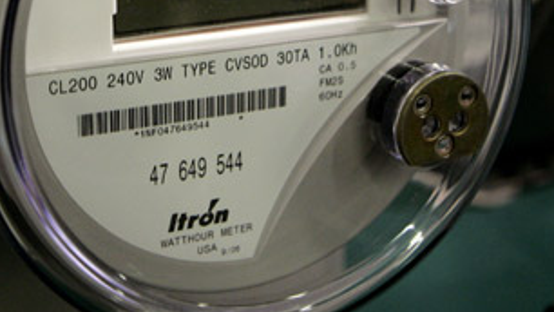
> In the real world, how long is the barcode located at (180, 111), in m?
around 0.062 m
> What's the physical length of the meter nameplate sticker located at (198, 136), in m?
around 0.113 m
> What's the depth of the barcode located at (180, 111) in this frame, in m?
around 0.464 m
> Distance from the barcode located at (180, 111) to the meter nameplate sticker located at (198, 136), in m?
around 0.010 m
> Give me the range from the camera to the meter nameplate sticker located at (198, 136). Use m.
around 0.467 m
